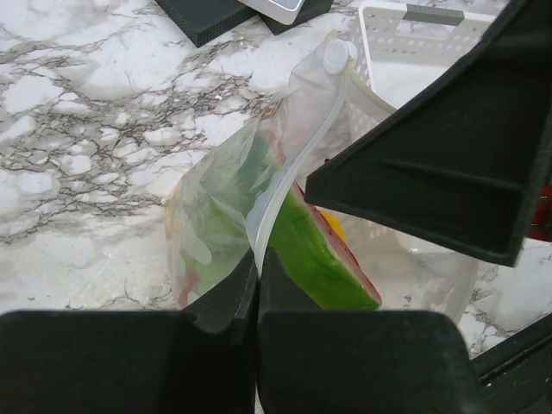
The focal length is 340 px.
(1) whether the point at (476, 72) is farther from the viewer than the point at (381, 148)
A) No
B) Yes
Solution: A)
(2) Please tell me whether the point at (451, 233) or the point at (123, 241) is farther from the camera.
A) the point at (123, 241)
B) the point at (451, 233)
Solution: A)
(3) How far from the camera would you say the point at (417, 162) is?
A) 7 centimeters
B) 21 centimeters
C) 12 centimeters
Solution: C)
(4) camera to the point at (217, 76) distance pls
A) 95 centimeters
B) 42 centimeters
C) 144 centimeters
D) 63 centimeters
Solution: B)
